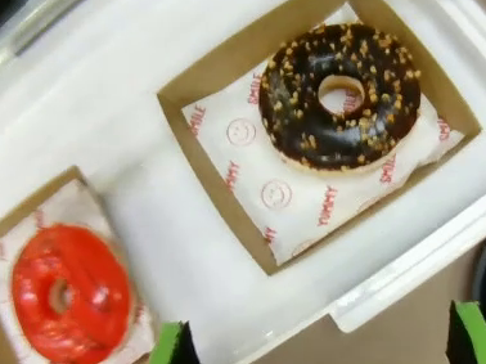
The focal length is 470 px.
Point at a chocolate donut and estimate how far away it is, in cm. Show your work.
Pixel: (358, 57)
Edges: (258, 102), (420, 93)
Size in the image = √((420 - 258)² + (102 - 93)²) = 162 px
Actual size ≈ 9.3 cm
Distance = focal length × actual size / size in the image = 470 × 9.3 / 162 = 27.0 cm
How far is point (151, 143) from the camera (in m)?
0.299
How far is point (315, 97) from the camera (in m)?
0.257
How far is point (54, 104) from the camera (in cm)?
31.7
